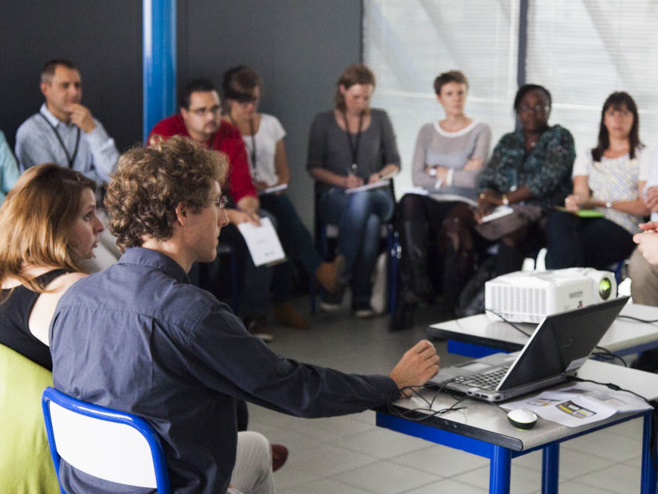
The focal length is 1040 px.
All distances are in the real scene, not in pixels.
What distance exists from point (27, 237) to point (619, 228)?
364 centimetres

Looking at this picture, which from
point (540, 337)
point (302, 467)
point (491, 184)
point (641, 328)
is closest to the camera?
point (540, 337)

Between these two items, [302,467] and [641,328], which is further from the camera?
[302,467]

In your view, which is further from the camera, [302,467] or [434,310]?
[434,310]

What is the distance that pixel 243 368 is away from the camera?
1921 mm

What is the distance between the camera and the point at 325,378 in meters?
2.06

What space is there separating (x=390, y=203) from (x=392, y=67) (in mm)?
1485

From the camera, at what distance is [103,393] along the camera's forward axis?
195 cm

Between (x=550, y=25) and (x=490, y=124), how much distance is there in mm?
766

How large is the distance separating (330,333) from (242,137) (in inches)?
49.3

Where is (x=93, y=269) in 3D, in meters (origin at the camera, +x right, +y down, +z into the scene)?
(-0.69, 0.07, 3.10)

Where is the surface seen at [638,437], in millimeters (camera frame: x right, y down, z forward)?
(1236, 760, 4125)

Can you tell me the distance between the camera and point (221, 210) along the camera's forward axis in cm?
222

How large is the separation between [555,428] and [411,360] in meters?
0.35

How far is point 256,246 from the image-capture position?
562cm

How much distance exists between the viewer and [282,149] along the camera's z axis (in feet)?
21.2

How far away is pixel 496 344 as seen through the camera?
9.60 feet

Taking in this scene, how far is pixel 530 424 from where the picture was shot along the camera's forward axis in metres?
2.07

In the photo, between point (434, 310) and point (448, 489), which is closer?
point (448, 489)

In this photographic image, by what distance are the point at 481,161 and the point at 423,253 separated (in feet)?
2.33

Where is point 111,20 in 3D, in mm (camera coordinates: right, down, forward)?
(-1279, -1334, 6176)

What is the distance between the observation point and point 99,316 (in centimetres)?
197

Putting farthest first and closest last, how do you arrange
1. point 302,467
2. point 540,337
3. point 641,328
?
1. point 302,467
2. point 641,328
3. point 540,337
